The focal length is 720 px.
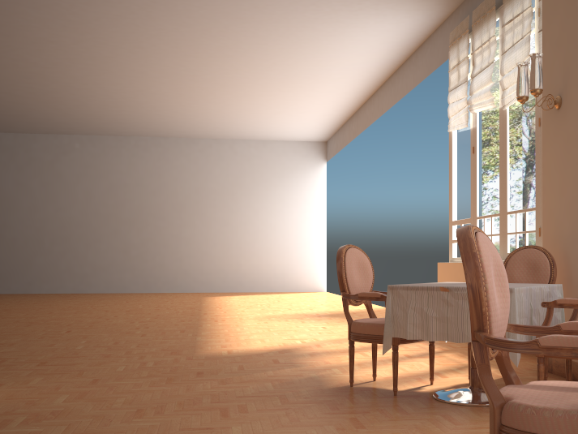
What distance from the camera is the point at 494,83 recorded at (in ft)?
24.9

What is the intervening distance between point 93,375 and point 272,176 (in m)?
14.1

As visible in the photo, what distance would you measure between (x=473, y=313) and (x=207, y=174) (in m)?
17.1

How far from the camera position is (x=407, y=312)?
13.3ft

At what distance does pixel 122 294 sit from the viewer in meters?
18.0

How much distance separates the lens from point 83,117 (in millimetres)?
16319

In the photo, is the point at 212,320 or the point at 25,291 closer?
the point at 212,320

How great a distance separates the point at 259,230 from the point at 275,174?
1558 millimetres

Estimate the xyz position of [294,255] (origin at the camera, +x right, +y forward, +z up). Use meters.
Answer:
(0.15, 19.00, -1.01)

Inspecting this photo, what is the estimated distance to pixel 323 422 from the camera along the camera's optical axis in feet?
11.8

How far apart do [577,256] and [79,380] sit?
3.51m

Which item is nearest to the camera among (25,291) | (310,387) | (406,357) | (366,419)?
(366,419)

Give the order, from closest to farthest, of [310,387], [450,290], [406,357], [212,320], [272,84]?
[450,290], [310,387], [406,357], [212,320], [272,84]

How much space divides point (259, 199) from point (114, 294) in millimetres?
4397

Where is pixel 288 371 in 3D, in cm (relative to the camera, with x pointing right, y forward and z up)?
(-1, 526, -114)

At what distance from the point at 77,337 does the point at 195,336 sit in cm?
124

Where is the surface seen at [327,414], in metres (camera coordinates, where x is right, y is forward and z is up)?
(0.21, 3.77, -1.05)

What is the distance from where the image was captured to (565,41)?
502 centimetres

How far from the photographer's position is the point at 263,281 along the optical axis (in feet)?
61.9

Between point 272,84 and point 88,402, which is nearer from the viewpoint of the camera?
point 88,402

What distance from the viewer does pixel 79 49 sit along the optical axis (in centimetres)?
1113

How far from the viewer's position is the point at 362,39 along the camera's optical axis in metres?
10.4

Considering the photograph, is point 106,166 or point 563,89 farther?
point 106,166
